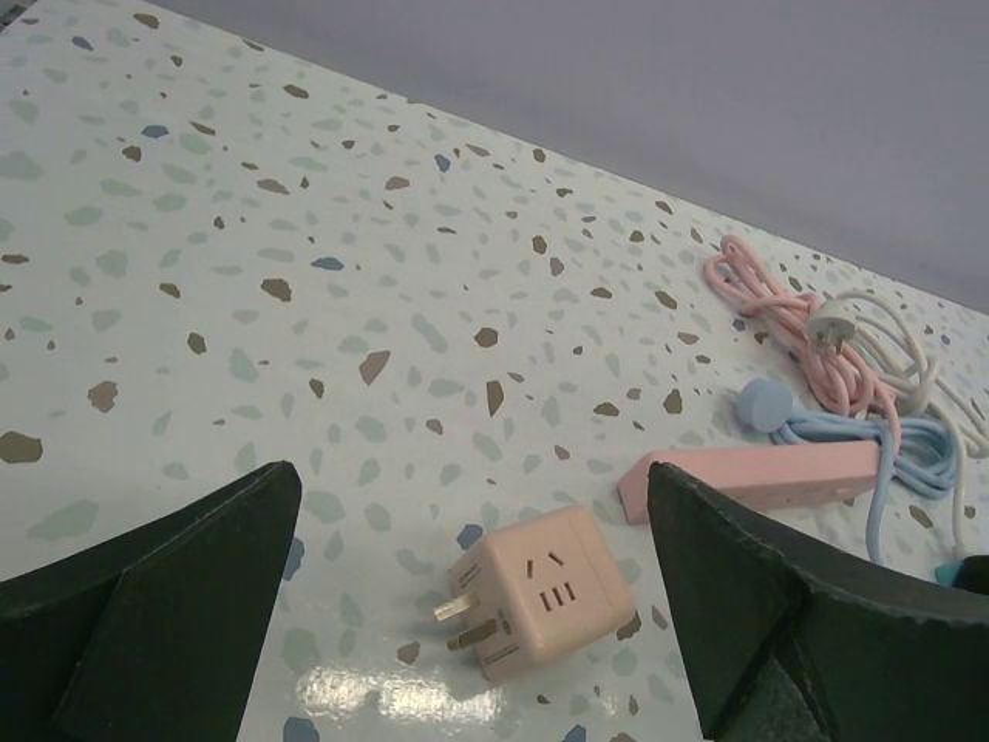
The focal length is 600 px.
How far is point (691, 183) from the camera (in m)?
0.604
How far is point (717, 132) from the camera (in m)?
0.563
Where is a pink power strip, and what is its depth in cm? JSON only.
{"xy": [767, 478], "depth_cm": 35.1}
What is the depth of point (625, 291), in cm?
47.3
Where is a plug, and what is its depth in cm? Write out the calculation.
Location: (541, 588)
Edge pixels: (465, 625), (610, 553)
Size in pixels = √((610 − 465)² + (625 − 553)²) = 162 px
True size ≈ 7.3 cm
Depth = focal length × true size / size in pixels = 600 × 7.3 / 162 = 27.0 cm
